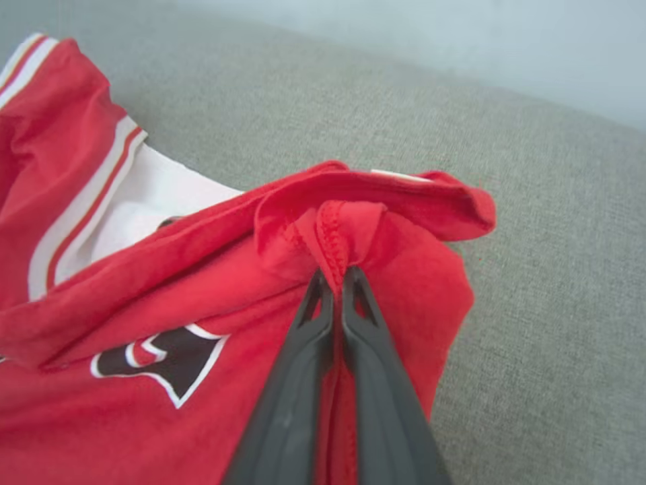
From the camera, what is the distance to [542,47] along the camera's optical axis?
30.5 cm

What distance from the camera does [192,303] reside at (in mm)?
137

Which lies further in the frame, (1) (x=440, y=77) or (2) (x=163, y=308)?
(1) (x=440, y=77)

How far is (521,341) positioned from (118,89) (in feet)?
0.900

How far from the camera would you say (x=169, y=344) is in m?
0.141

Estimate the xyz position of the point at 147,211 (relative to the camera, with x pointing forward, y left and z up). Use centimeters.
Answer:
(17.1, 8.8, 1.5)

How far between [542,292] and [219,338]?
151 millimetres

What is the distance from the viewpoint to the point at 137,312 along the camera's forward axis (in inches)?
5.52

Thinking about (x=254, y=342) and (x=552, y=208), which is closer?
(x=254, y=342)

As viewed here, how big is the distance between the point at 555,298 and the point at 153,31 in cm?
31.8

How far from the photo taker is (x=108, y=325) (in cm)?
13.9

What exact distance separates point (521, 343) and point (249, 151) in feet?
0.561

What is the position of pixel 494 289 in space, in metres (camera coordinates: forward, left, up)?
(0.153, -0.082, -0.023)

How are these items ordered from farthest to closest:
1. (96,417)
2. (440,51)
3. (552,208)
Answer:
(440,51) > (552,208) > (96,417)

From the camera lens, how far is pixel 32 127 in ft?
0.573

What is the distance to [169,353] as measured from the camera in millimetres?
139

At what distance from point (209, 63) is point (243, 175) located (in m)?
0.103

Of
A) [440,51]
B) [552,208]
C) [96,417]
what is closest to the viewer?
[96,417]

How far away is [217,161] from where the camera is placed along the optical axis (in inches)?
7.42

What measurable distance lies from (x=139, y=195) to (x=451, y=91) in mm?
205

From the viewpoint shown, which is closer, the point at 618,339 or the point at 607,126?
the point at 618,339

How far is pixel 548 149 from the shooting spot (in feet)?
0.638

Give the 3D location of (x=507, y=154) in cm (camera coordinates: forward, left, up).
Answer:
(19.2, -11.2, 5.4)
